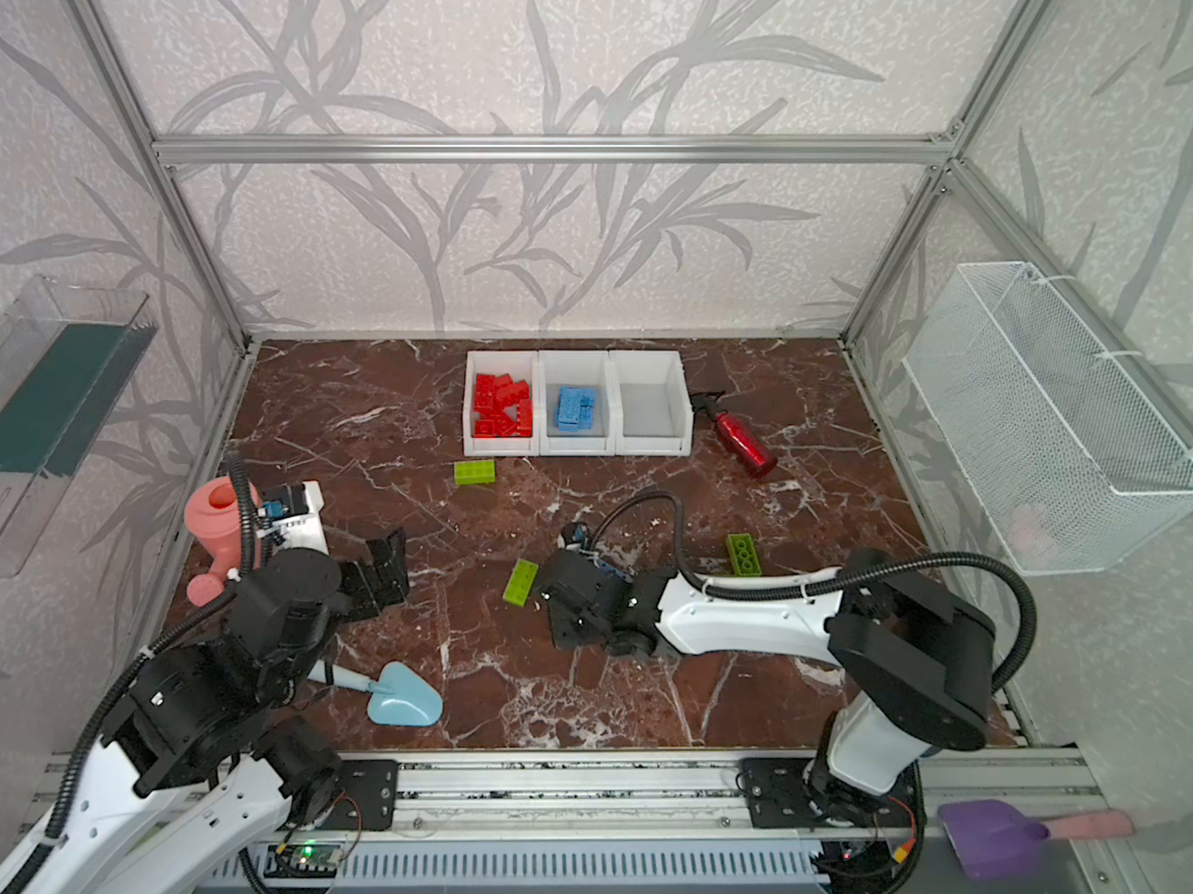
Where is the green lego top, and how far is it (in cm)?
(466, 474), 101.8 cm
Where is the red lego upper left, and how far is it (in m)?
(506, 412), 1.093 m
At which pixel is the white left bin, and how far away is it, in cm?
(515, 363), 110.6 cm
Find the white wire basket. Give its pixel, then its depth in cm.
(1040, 455), 80.9 cm
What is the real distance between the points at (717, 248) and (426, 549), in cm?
71.2
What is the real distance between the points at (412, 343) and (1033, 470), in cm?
96.4
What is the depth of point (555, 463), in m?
1.047
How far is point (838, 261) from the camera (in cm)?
115.6
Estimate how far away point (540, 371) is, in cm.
107.6
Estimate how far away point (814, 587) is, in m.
0.507
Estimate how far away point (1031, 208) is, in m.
0.852
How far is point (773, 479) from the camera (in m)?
1.046
